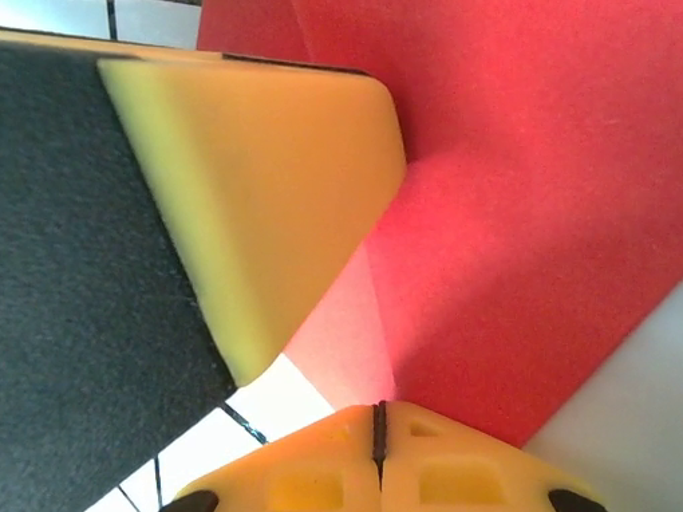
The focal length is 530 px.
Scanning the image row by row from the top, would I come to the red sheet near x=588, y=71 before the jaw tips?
yes
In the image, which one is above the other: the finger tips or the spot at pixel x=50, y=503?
the finger tips
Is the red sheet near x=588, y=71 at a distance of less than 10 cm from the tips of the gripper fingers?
yes
